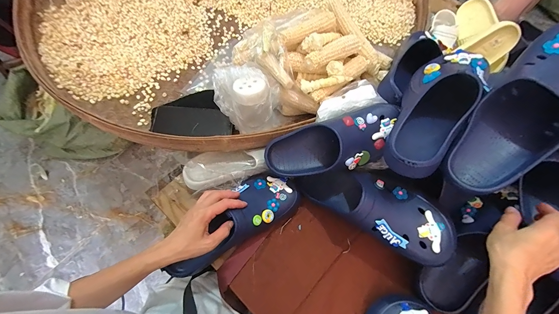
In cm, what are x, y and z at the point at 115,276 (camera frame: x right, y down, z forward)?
(-24.3, 17.7, 36.7)

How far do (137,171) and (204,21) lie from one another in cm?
90.0

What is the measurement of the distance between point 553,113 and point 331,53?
0.354m

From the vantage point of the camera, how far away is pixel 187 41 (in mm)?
713

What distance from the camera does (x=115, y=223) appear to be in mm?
1205

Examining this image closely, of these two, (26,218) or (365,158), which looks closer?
(365,158)

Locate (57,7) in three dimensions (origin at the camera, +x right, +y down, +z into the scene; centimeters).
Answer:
(-70.2, -47.2, 78.3)

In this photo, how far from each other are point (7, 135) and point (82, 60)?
4.458ft

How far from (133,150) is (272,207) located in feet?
3.921

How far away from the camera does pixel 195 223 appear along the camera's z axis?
1.312ft

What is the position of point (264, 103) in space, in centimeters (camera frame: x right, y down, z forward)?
(-3.0, -10.6, 48.8)

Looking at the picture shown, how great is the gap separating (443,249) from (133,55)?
0.836 metres

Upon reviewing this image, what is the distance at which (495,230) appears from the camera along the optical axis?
0.347 m

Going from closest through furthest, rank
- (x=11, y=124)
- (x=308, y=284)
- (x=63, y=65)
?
(x=308, y=284), (x=63, y=65), (x=11, y=124)

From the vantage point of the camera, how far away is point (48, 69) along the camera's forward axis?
0.654m

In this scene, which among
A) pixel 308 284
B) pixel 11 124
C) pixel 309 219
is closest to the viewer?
pixel 308 284

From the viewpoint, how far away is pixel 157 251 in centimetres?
38.7

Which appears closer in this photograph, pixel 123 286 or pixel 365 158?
pixel 123 286

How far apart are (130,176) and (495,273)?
145.1 cm

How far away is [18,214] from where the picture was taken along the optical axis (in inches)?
49.70

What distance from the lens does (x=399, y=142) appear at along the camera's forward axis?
1.345 feet

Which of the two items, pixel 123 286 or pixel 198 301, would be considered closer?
pixel 123 286

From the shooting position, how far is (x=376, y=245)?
0.520m
